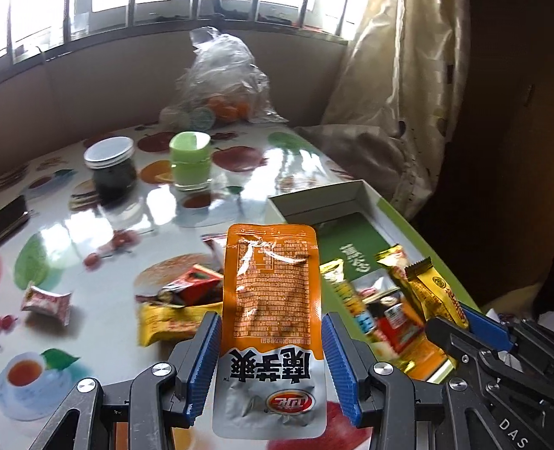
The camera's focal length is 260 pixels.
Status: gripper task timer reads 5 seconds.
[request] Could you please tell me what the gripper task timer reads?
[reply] 5 seconds
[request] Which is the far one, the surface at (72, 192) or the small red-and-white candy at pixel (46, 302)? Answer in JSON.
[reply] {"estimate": "surface at (72, 192)"}
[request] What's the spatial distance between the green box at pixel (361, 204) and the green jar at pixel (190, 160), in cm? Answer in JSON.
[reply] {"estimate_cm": 23.2}
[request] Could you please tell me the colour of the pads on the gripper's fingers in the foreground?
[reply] Blue
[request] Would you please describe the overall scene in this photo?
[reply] A robotic gripper is holding an orange and silver snack packet above a table with a colourful printed cover. On the table are an open box of wrapped snacks, some loose wrapped items, two jars and a clear plastic bag. Windows run along the back, and a pale curtain hangs to the right.
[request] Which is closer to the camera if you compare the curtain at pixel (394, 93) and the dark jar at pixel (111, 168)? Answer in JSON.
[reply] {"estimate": "dark jar"}
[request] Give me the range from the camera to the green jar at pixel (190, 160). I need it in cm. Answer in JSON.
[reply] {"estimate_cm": 30.0}
